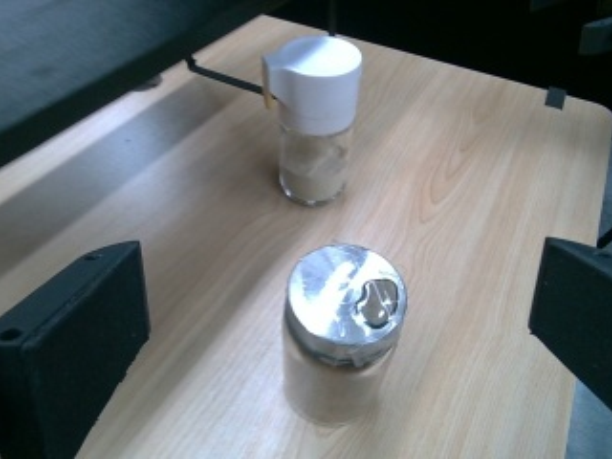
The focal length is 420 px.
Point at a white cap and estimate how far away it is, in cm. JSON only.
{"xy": [312, 69], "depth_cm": 36.7}
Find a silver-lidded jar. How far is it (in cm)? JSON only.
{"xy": [347, 291], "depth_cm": 24.7}
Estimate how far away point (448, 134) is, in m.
0.58
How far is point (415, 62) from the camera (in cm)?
73.5
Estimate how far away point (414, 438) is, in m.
0.31
